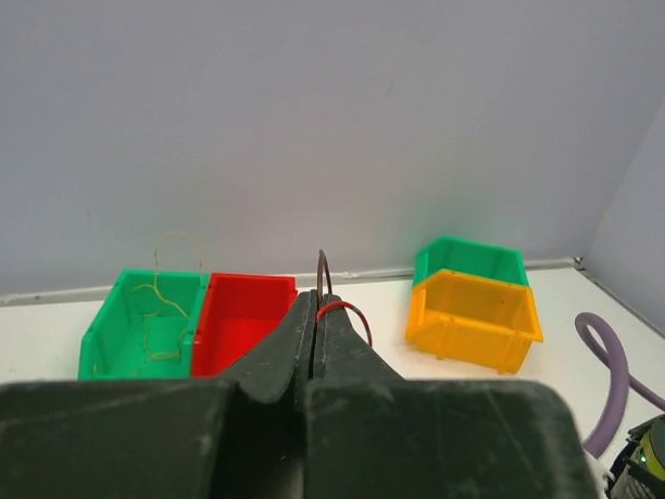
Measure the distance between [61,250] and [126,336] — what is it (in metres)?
0.19

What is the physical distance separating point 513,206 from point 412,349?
0.38 metres

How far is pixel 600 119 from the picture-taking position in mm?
757

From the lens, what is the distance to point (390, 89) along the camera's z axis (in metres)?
0.63

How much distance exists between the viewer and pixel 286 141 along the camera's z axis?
63.9 centimetres

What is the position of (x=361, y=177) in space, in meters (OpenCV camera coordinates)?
(0.048, -0.118, 0.701)

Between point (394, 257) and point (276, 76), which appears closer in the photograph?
point (276, 76)

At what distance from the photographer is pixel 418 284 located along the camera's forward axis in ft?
2.27

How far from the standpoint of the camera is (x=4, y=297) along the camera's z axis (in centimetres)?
65.0

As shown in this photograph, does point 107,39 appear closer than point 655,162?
Yes

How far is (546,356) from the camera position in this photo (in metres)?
0.65

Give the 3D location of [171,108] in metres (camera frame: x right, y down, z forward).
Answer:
(-0.217, -0.190, 0.575)

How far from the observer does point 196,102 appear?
0.58 m

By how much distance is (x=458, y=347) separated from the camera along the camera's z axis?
1.974ft

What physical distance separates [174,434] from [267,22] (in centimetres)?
60.4

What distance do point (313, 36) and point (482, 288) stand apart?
0.44 meters

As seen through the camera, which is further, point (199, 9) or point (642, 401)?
point (642, 401)

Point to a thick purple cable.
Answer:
(615,389)
